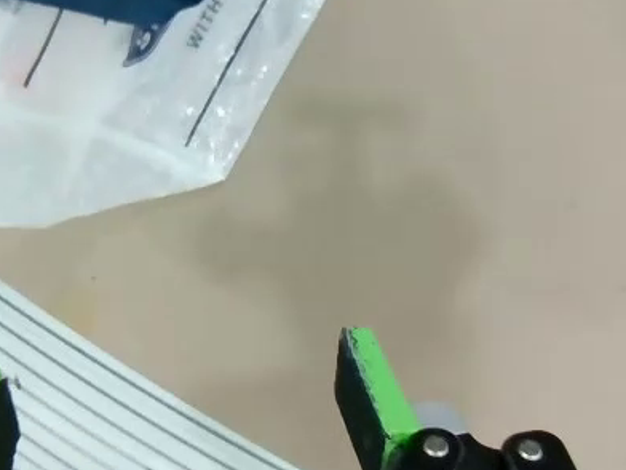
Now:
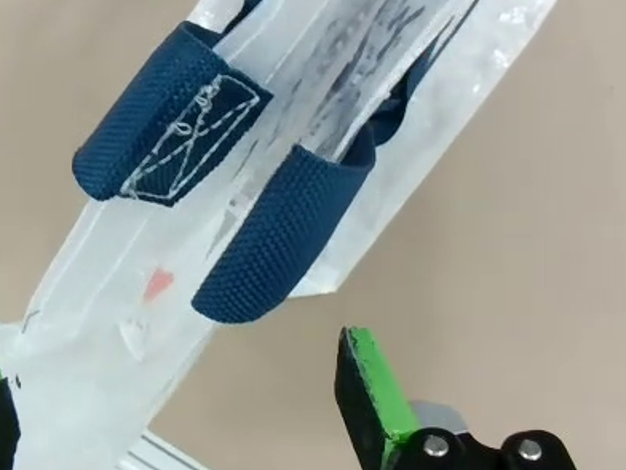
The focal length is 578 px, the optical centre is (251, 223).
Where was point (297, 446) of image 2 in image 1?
[219, 341]
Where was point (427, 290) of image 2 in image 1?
[306, 170]
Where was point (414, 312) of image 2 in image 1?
[298, 192]
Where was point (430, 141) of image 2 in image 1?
[286, 44]
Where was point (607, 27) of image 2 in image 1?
out of view
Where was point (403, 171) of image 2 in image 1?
[268, 72]
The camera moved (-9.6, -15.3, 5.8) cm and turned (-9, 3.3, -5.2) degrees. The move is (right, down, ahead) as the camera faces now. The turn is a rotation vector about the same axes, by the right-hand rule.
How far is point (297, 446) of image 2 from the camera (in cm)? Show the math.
Same point in image 1: (219, 341)
Lens distortion: too large to triangulate
Depth ≈ 42.3 cm
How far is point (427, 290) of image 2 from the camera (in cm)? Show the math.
Same point in image 1: (306, 170)
Lens distortion: small
With the camera's turn undone = (306, 170) rotated by (9, -3.3, 5.2) degrees = (282, 81)
Disparity in y = 81 - 290 = -209 px
Pixels from centre = 81 - 223 = -142 px
Depth = (focal length · move down - pixels from centre · move ahead) / disparity = (578 · (-15.3) - (-142) · 5.8) / (-209) = (-8843.4 - (-823.6)) / (-209) = -8019.8 / (-209) = 38.4 cm
